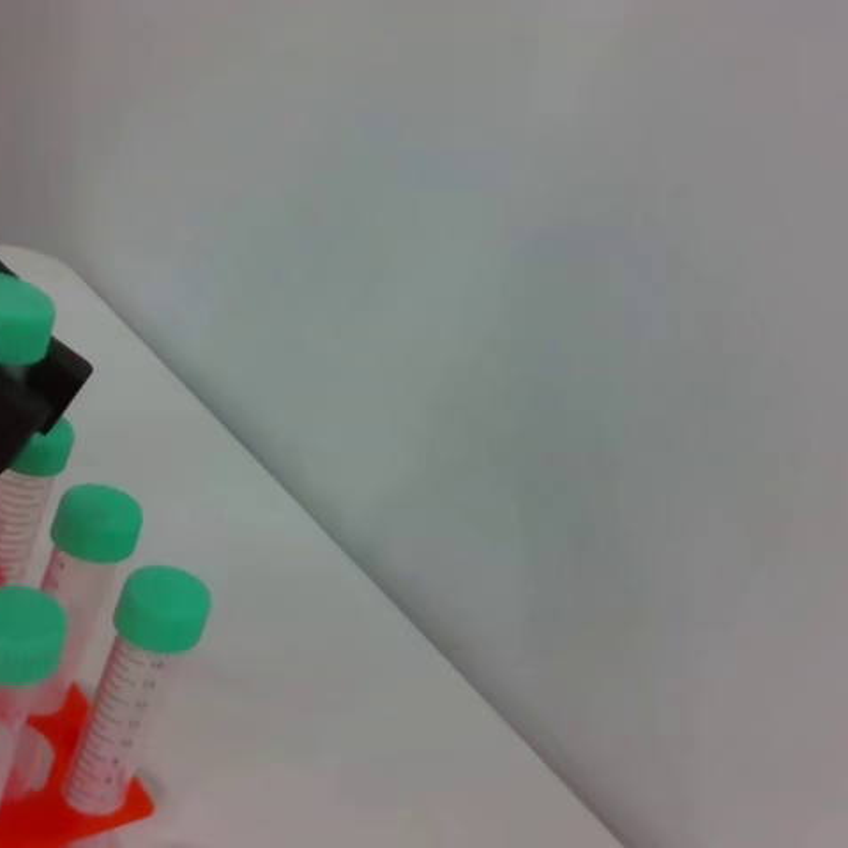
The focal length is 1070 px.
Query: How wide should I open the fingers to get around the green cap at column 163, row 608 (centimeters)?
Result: Close to 2.2 cm.
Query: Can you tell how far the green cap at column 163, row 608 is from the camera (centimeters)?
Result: It's 26.2 cm away.
